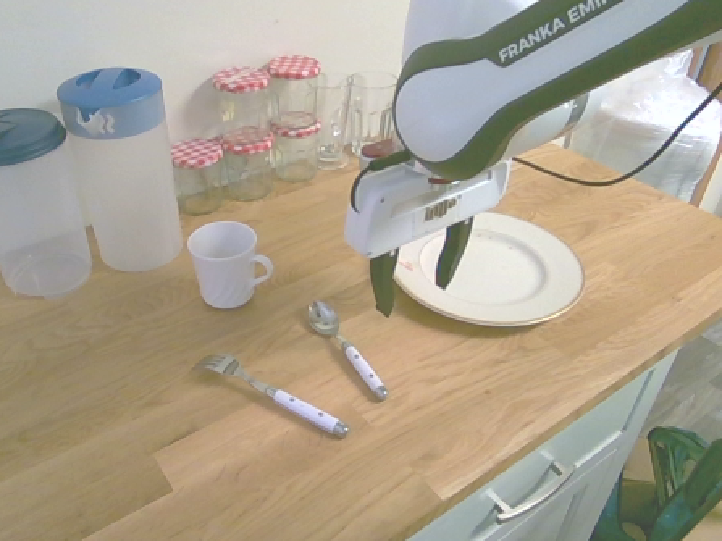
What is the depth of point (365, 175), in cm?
57.8
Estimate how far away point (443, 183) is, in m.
0.605
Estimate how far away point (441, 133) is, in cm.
43.8
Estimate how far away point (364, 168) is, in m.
0.574
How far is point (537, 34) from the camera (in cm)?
37.8
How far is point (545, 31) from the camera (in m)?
0.375
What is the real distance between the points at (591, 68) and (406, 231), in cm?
27.9
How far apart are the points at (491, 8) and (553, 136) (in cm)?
11.2
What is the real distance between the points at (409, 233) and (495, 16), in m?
0.212
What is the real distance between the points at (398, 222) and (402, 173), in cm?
4.7
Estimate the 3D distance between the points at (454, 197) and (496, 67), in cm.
24.8
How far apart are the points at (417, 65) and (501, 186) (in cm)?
27.0
